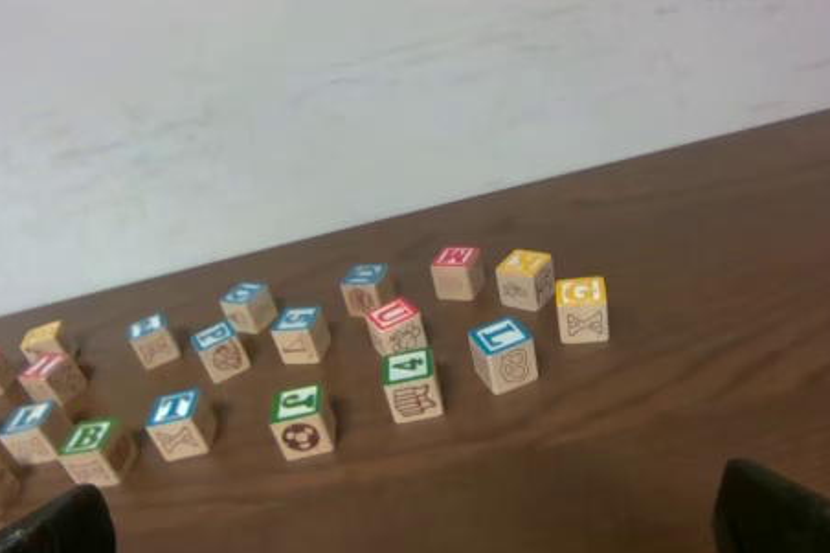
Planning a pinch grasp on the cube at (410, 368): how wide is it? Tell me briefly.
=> Best guess: 2.9 centimetres.
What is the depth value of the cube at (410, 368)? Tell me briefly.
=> Somewhere near 35.0 centimetres.
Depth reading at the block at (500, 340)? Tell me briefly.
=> Depth: 35.0 centimetres.
